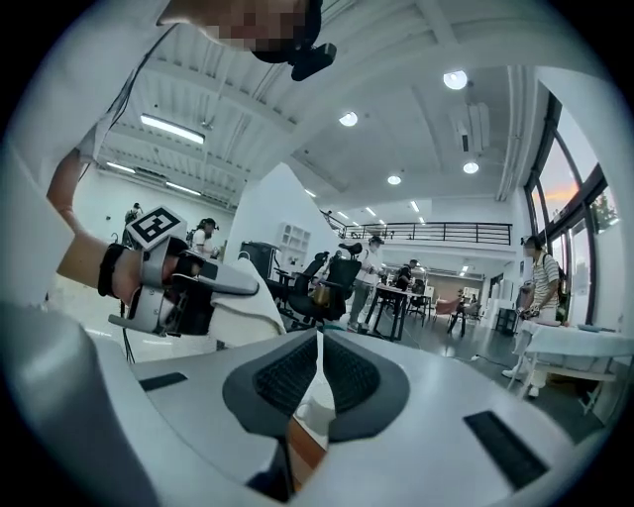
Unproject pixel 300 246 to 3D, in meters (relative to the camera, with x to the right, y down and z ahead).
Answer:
(-0.654, -0.241, 4.694)

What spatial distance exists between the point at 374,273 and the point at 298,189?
3527mm

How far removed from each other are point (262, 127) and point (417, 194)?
5702 millimetres

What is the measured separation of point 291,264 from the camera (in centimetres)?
441.4

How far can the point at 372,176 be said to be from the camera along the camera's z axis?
540.3 centimetres

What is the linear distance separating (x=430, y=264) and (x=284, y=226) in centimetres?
579.3

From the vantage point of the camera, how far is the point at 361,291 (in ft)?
7.88

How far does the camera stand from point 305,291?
2011mm

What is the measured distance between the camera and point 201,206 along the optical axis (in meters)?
4.63

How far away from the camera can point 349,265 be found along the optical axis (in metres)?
1.86

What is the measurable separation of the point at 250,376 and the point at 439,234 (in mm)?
6914

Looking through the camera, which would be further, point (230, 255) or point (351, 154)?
point (351, 154)

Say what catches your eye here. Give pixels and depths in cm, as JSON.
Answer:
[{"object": "cloth", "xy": [255, 314], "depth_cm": 18.1}]

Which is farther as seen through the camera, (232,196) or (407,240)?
(407,240)

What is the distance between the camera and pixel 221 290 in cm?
17.0

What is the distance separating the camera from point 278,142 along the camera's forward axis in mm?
2044

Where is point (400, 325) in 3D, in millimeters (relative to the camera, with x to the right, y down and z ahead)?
(1369, 1237, 2246)
